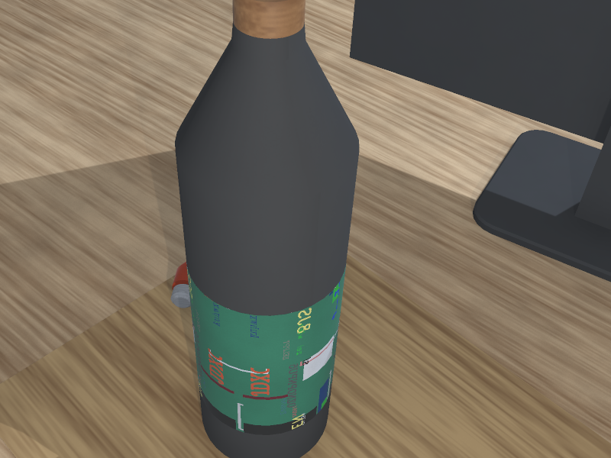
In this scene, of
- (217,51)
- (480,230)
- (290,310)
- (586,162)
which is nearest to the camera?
(290,310)

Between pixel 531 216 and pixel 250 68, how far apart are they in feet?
1.376

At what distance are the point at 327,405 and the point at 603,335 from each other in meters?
0.239

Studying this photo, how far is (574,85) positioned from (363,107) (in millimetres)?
237

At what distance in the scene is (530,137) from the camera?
74.2cm

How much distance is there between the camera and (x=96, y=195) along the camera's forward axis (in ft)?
2.183

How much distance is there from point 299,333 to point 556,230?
0.342 meters

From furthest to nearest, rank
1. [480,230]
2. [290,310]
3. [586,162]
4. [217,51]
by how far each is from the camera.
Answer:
[217,51]
[586,162]
[480,230]
[290,310]

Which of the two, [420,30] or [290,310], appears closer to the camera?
[290,310]

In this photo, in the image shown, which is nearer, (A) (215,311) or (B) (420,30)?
(A) (215,311)

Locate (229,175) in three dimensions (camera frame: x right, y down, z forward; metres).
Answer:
(-0.033, -0.023, 0.319)

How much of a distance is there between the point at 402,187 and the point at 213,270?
1.189ft

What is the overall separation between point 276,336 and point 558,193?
39.6 centimetres

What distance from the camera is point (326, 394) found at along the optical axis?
1.522 feet

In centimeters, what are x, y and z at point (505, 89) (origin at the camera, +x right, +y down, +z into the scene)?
(17.7, -12.3, 64.9)

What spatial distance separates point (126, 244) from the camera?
622 millimetres

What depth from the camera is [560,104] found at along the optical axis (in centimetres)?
63.0

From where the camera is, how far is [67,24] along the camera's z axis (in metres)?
0.885

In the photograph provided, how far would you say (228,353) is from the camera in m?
0.401

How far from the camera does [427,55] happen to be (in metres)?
0.669

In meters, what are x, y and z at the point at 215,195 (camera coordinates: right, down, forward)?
(-0.040, -0.015, 0.324)

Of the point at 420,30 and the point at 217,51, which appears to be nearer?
the point at 420,30

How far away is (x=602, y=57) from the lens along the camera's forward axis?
0.587 meters
